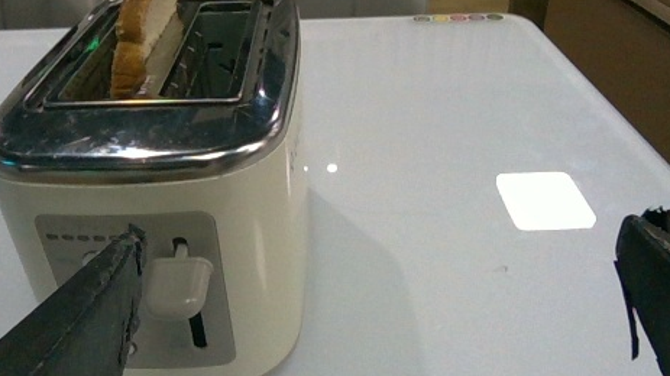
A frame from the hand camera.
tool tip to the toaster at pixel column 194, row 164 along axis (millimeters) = 127
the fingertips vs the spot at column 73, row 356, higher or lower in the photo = higher
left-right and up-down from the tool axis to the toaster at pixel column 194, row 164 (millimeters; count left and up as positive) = +58, -77
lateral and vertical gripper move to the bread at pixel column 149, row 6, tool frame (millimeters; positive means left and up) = +100, -45
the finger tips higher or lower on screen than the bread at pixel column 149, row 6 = lower
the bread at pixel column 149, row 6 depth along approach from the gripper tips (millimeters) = 235
